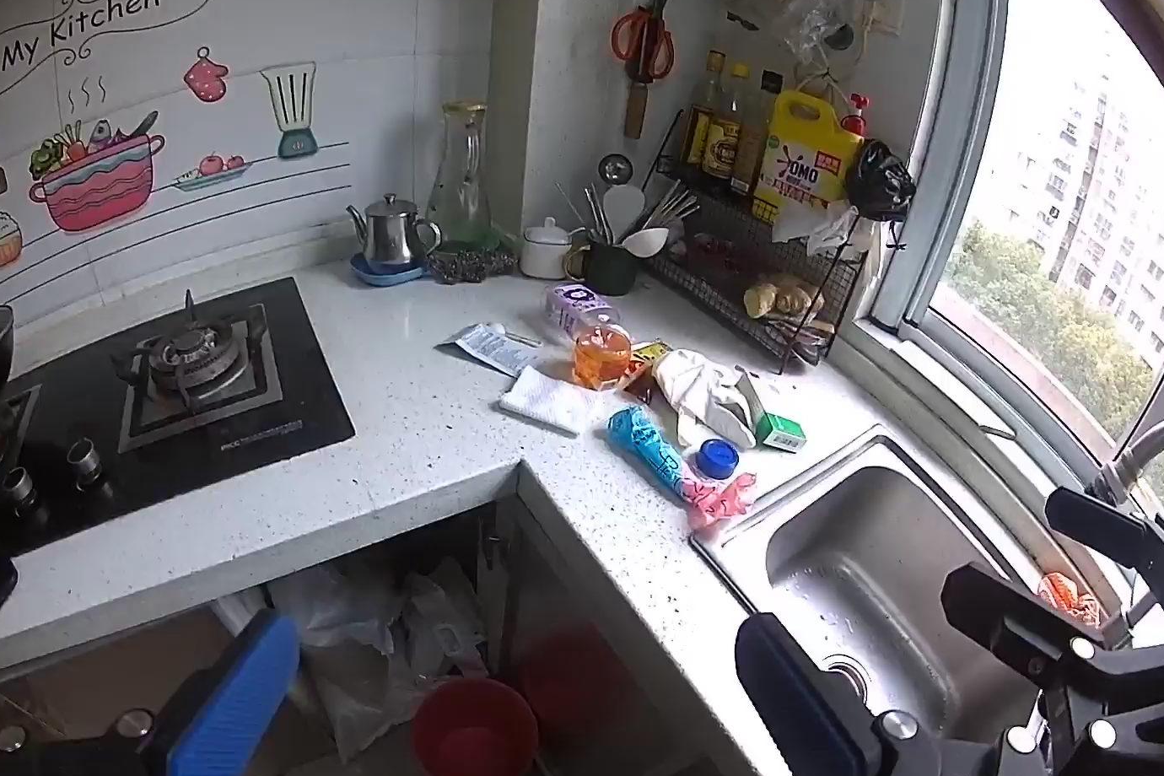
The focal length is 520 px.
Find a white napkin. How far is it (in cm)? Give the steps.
Pixel: (552, 400)
Opposite edges: (511, 387), (593, 418)
Apparent size = √((593 - 511)² + (418 - 387)²) = 88 px
True size ≈ 9.2 cm
Depth = focal length × true size / apparent size = 520 × 9.2 / 88 = 54.4 cm
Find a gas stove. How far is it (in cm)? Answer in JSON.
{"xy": [168, 402], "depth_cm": 49.1}
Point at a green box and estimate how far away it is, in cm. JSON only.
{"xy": [779, 429], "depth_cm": 48.9}
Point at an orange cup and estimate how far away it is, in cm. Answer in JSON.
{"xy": [602, 356], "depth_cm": 52.7}
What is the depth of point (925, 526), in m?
0.496
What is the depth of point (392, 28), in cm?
55.3
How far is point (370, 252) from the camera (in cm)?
69.9
